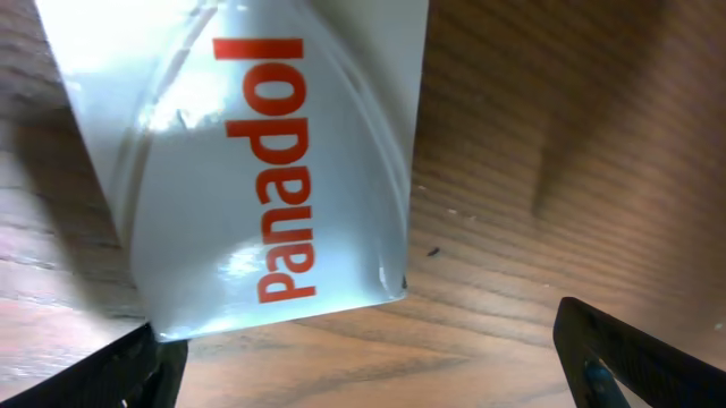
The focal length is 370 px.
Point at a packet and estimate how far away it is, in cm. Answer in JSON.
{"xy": [243, 96], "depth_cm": 6.0}
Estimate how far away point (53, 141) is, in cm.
6.8
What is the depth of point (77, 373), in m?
0.066
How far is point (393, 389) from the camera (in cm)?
13.8
